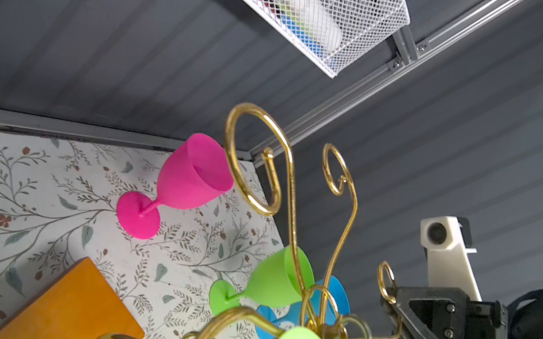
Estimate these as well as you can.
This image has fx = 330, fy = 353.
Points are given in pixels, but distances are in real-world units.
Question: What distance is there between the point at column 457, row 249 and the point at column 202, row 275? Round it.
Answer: 41 cm.

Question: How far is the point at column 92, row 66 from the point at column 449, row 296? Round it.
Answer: 48 cm.

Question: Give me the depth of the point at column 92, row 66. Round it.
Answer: 46 cm.

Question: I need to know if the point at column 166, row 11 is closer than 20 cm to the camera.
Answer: No.

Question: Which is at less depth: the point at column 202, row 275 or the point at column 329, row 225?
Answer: The point at column 202, row 275.

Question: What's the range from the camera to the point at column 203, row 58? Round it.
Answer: 53 cm.

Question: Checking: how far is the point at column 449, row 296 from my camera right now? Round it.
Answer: 29 cm.

